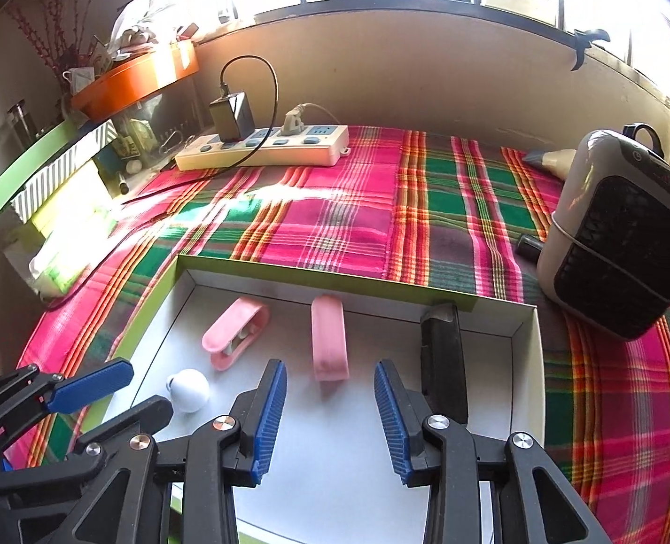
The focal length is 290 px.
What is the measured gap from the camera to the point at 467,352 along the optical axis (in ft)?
0.52

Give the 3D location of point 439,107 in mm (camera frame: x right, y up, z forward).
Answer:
(170, 271, 396)

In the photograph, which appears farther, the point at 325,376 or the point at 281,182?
the point at 281,182

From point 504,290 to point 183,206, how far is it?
13.43 inches

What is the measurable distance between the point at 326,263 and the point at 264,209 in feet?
0.33

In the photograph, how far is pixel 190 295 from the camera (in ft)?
0.68

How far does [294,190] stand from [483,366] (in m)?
0.24

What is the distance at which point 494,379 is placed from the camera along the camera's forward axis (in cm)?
14.3

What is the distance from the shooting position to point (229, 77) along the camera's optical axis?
44.5 centimetres

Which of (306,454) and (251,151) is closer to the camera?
(306,454)

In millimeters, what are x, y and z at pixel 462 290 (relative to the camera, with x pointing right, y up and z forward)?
(91, -12, 191)

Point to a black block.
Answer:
(443, 360)

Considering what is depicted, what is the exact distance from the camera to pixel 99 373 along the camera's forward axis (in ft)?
0.36

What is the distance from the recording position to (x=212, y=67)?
0.43m

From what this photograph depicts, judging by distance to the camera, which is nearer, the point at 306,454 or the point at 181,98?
the point at 306,454

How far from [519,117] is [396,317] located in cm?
42.1

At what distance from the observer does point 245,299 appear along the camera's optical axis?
177 millimetres

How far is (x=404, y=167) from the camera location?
309 mm
